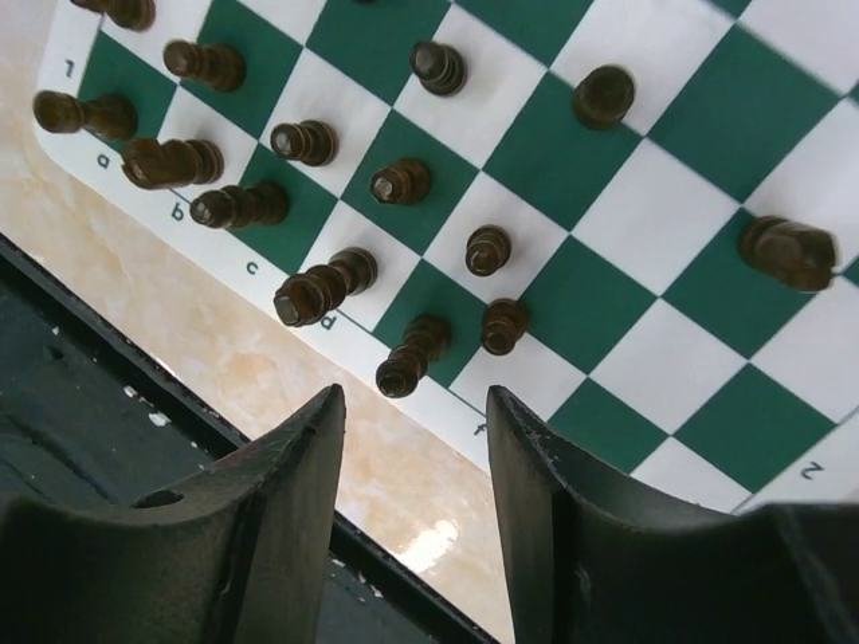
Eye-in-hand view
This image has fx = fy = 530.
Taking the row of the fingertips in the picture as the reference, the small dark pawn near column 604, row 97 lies above it.
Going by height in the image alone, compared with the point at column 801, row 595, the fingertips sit higher.
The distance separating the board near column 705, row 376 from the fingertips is 104 mm.
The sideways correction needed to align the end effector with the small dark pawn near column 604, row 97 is 50 mm right.
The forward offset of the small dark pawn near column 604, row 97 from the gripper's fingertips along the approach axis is 53 mm.
